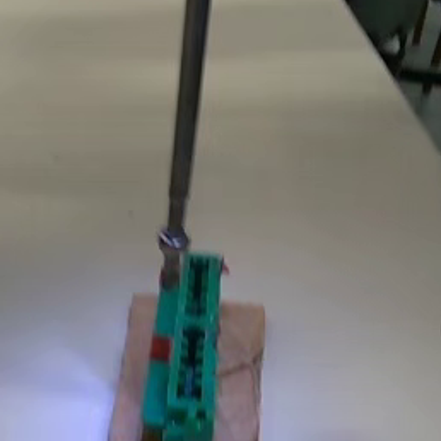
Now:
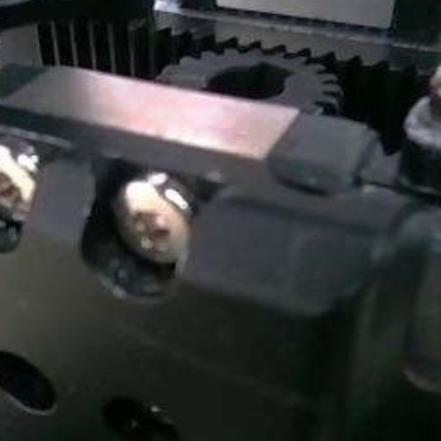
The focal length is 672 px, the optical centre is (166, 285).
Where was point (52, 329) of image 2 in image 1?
out of view
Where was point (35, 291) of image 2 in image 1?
out of view
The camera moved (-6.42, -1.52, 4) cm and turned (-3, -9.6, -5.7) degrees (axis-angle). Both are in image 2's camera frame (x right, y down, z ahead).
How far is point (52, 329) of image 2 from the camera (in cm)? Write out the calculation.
Same point in image 1: out of view, so can't triangulate
Estimated depth ≈ 5.0 cm
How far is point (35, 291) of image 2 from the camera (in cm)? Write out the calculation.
Same point in image 1: out of view, so can't triangulate
Estimated depth ≈ 4.8 cm
